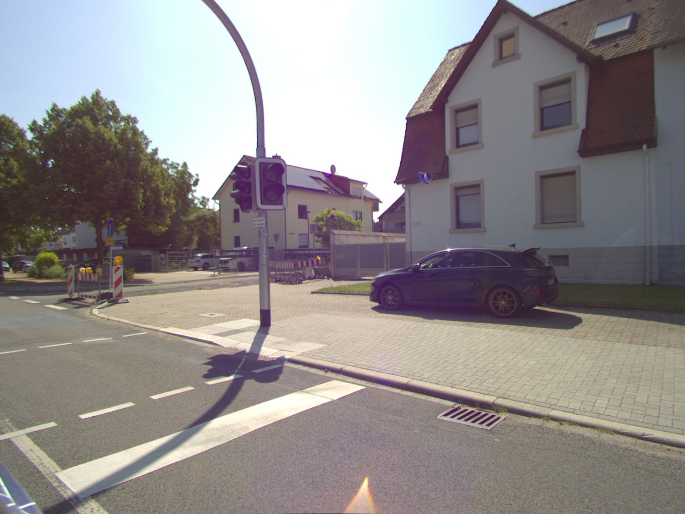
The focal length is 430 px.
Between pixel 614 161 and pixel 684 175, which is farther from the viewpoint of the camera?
pixel 614 161

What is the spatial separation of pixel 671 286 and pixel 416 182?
30.1 ft

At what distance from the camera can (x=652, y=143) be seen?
1247cm

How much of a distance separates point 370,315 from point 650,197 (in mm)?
9338

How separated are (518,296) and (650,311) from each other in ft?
9.33

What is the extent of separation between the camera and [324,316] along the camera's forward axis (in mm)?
9818

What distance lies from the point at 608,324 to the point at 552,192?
8.17 m

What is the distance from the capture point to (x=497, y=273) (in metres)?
8.73

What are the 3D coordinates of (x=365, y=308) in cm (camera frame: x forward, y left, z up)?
(1099, -59, -128)

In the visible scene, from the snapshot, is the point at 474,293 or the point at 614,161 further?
the point at 614,161

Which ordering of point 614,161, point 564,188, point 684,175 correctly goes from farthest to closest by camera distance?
point 564,188 > point 614,161 > point 684,175

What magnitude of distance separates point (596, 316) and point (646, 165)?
697 centimetres

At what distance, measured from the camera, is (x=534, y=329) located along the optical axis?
7.46 m

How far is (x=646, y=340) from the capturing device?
21.1ft

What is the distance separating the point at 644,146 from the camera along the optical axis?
1243 centimetres

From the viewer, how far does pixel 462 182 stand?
16.8 m

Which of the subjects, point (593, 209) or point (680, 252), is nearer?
point (680, 252)

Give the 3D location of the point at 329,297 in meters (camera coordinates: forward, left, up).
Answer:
(13.64, 0.40, -1.26)

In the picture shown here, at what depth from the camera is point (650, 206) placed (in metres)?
12.8

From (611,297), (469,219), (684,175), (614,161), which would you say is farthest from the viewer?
(469,219)

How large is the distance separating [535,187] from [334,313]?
29.8ft

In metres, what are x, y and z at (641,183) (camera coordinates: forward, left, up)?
(12.91, -8.88, 2.13)

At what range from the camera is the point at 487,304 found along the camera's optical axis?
8983 millimetres
